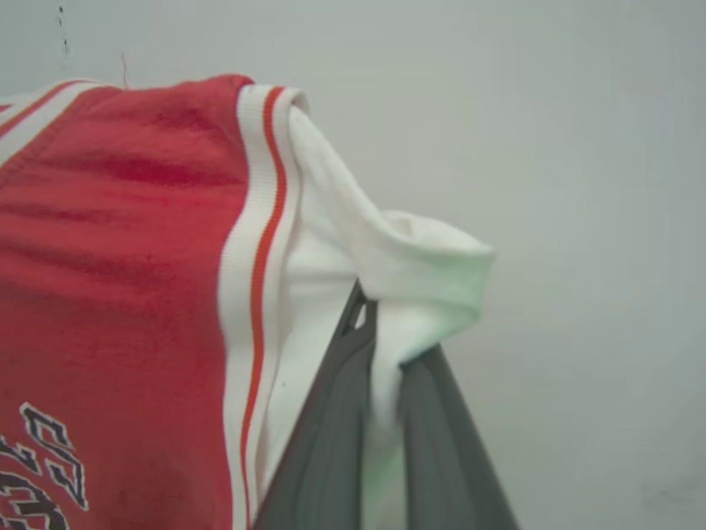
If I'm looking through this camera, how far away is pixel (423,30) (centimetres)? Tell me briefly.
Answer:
Maybe 28.2 cm.
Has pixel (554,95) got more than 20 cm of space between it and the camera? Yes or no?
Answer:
yes
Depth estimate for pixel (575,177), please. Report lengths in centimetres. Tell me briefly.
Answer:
Approximately 28.6 cm.
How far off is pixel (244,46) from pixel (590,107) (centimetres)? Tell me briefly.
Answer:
Around 29.1 cm, point to point.
